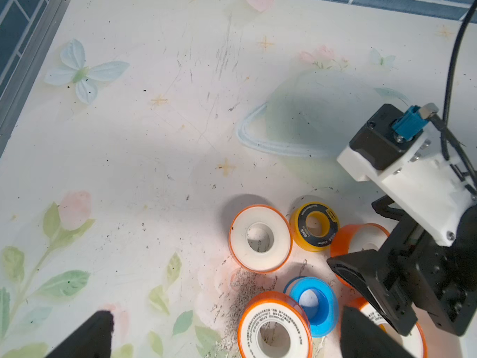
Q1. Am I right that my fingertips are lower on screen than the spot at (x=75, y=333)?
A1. No.

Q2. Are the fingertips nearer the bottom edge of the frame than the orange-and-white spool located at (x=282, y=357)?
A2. No.

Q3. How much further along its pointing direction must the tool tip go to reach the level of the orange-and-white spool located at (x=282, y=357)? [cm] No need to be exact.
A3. 7 centimetres.

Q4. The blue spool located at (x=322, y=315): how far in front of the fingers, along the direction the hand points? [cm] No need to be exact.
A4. 10 centimetres.

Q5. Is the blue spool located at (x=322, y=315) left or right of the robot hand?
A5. Right.

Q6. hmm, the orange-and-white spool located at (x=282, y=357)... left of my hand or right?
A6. Right.

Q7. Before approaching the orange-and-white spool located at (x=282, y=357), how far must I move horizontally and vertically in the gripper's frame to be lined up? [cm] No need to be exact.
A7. Right 6 centimetres / down 16 centimetres.

